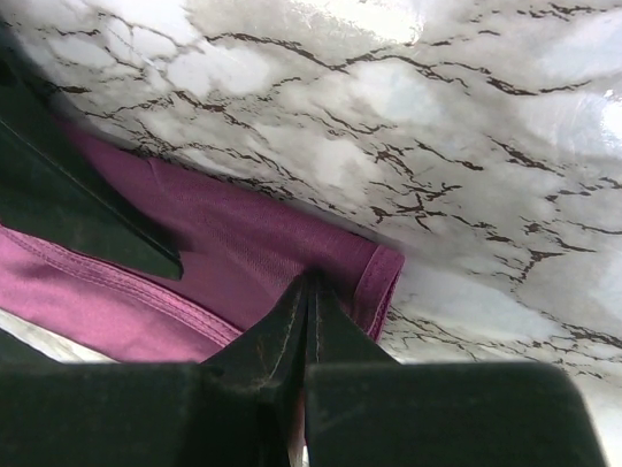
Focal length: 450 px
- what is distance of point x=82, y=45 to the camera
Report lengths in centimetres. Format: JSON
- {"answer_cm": 13.2}
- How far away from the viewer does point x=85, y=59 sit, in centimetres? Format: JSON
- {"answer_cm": 13.5}
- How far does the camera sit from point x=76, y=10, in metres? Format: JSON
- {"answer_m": 0.124}
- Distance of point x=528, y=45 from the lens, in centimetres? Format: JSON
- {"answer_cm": 8.1}
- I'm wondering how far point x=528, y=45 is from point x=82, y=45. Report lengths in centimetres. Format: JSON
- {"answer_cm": 12.0}
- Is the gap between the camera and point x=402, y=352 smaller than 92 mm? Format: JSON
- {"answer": false}
